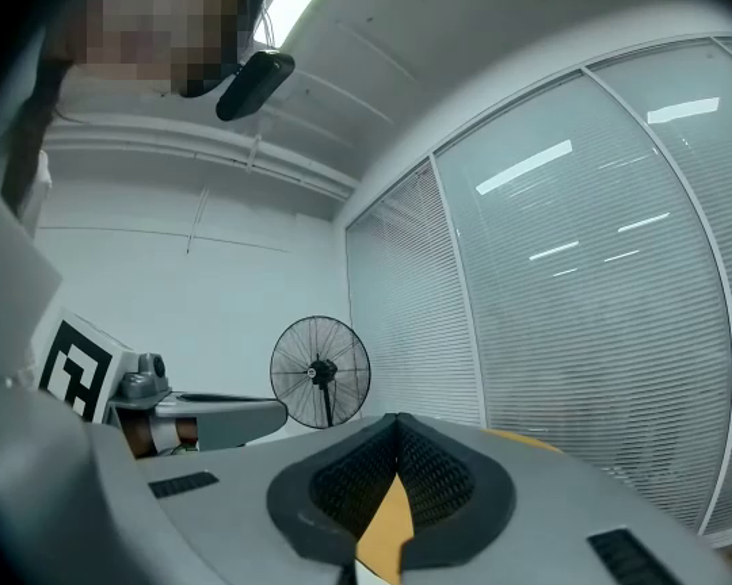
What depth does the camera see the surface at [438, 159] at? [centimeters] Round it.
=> 118
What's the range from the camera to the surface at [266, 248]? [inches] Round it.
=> 71
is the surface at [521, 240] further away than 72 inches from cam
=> nope
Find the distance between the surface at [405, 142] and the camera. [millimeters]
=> 1468
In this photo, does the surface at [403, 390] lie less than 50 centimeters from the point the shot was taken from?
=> nope
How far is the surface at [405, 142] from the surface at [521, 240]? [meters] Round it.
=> 1.28
